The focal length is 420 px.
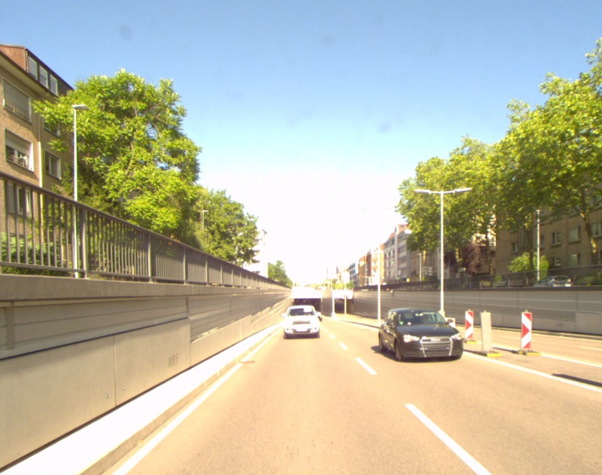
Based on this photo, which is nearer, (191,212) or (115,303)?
(115,303)

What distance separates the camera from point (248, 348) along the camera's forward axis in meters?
15.9

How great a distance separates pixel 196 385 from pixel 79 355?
12.3 ft

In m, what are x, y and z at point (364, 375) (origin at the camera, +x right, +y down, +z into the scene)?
(1.50, 3.28, 9.57)

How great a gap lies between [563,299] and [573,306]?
100 centimetres

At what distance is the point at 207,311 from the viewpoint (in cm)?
1163

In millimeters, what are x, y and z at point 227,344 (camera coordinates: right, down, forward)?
(-2519, 3715, 14121)

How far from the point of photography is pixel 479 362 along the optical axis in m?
11.0

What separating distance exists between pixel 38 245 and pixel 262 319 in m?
22.3

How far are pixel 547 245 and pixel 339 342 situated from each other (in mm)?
40414

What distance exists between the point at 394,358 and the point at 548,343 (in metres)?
10.0

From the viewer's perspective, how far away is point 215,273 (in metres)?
14.1

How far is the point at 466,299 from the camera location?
36.1 meters

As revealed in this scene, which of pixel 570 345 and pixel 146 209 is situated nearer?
pixel 570 345

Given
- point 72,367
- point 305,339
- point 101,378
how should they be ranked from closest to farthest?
1. point 72,367
2. point 101,378
3. point 305,339

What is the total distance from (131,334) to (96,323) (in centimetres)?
106

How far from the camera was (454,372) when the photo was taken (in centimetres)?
965

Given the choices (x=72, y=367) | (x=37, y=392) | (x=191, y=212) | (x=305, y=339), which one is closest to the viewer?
(x=37, y=392)

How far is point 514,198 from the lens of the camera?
32769 millimetres

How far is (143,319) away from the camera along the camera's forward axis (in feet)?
22.8

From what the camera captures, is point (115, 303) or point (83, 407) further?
point (115, 303)

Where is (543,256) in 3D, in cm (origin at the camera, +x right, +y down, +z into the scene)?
(2789, 233, 4838)

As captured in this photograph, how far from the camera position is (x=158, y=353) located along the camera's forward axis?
24.2 ft
